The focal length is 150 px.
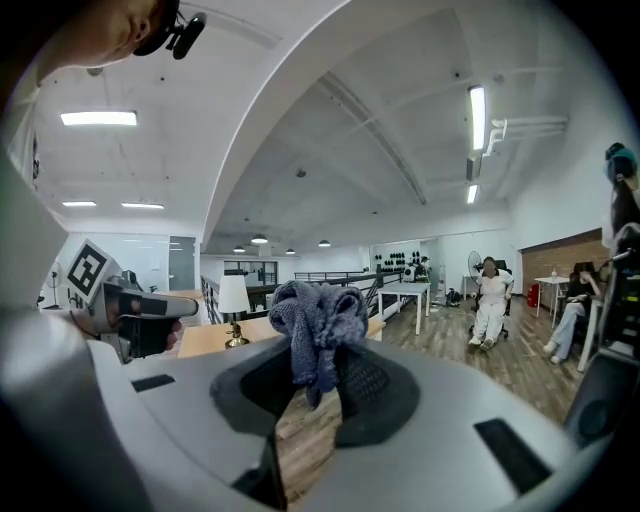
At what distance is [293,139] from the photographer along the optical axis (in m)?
2.252

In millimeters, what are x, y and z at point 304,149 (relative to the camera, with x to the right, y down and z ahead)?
(-288, -2128, 2526)

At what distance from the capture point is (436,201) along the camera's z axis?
4228 millimetres

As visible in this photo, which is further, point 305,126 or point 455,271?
point 455,271

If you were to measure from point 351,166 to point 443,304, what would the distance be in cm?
416.1

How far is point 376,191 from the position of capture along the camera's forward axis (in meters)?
4.129

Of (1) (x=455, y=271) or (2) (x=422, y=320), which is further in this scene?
(1) (x=455, y=271)

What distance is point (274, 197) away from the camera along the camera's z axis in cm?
420.1

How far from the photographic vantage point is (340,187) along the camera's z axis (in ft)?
12.889

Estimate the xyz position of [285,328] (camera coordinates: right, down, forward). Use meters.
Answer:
(-0.023, 0.047, 0.097)

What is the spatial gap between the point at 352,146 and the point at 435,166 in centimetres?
204.5

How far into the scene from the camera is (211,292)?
81.21 inches

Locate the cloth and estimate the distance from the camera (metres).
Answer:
(318, 328), 0.088 metres

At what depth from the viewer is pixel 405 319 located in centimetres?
276.4

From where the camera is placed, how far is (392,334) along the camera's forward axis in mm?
2196

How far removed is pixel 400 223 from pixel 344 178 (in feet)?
9.431

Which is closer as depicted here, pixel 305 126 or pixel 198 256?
pixel 305 126

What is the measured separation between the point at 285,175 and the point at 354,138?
176.7 centimetres
